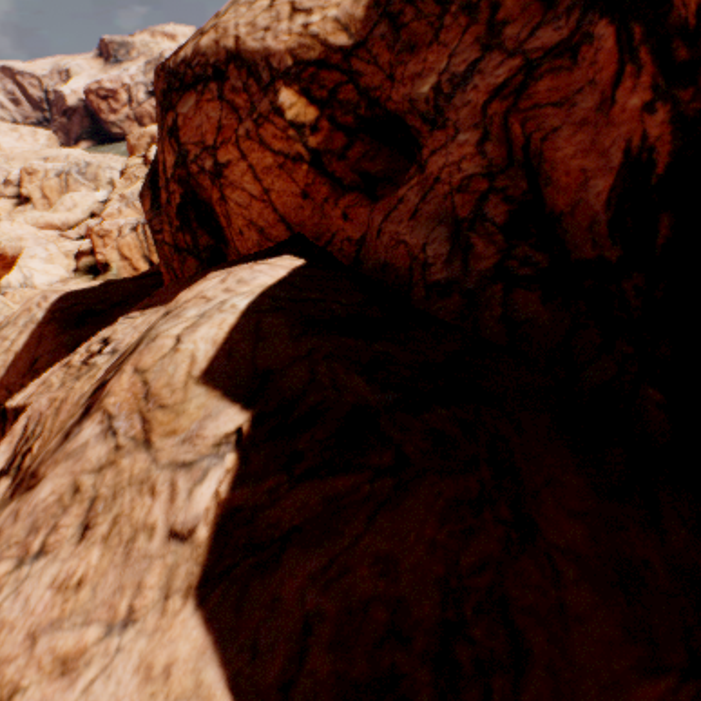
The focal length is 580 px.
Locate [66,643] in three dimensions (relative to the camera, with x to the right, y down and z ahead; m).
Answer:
(-2.72, 2.77, 5.92)

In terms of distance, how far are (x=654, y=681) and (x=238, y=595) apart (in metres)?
3.38

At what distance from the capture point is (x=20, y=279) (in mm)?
47964

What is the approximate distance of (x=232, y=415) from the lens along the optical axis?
7010 millimetres

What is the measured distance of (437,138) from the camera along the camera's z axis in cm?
946

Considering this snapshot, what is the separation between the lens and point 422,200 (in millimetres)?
9594

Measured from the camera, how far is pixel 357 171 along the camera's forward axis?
1133 cm

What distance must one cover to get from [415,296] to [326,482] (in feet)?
14.3

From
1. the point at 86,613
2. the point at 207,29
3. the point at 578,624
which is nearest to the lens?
the point at 578,624

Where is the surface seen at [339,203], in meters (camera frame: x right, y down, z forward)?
(-0.21, -2.97, 11.34)

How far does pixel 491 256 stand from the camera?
28.1 ft

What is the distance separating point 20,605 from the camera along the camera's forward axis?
6538mm

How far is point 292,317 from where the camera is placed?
27.3ft

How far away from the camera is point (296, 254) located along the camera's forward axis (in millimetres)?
11820

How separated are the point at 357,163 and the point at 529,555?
8.47m

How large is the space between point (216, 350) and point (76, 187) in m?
79.1

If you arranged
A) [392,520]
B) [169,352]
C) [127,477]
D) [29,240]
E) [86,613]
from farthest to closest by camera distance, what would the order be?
1. [29,240]
2. [169,352]
3. [127,477]
4. [86,613]
5. [392,520]

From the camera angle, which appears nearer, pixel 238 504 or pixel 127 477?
pixel 238 504

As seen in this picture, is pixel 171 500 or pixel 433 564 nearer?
pixel 433 564

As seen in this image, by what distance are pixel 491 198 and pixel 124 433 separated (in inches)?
246

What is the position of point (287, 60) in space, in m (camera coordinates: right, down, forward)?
(-1.25, -5.78, 11.01)

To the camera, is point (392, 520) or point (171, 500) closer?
point (392, 520)

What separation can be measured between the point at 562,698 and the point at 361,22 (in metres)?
10.9
